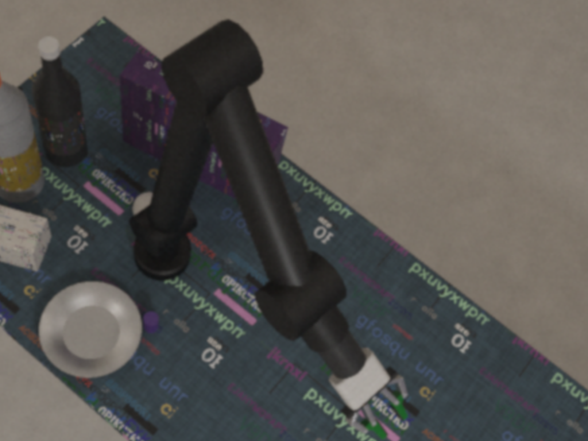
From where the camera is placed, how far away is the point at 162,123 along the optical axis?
145.9cm

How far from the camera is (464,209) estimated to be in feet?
8.129

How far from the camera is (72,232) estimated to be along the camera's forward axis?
1484mm

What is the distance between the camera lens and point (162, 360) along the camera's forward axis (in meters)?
1.409

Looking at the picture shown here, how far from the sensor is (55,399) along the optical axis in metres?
2.068

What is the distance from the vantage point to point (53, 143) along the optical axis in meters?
1.467

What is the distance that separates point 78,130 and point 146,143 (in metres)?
0.131

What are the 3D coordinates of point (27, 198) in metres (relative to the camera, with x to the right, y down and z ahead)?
(-0.462, -0.038, 1.492)

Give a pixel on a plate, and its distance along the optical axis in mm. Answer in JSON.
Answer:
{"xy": [91, 329], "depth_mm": 1409}

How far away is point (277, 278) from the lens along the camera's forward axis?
3.240 ft

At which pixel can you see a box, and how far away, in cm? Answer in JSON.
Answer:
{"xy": [2, 233], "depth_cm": 138.6}

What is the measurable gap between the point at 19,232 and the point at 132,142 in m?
0.280

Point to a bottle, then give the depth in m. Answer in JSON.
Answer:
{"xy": [58, 108], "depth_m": 1.372}

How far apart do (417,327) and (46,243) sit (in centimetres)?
65.0

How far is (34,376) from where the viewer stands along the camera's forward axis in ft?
6.839

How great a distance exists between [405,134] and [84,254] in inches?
52.06

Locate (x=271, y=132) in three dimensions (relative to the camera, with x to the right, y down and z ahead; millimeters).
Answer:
(-36, -139, 1391)
